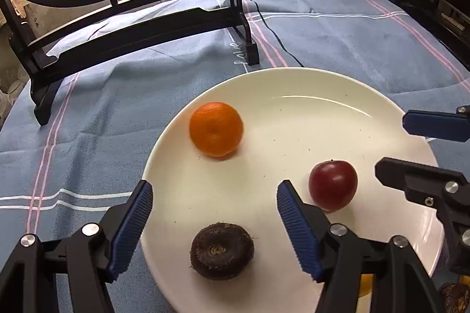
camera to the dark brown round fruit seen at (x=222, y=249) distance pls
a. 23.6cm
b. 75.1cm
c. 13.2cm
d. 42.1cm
c.
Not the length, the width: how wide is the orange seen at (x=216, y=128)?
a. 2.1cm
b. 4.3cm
b.
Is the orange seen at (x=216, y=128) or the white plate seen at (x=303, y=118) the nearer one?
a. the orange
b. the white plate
a.
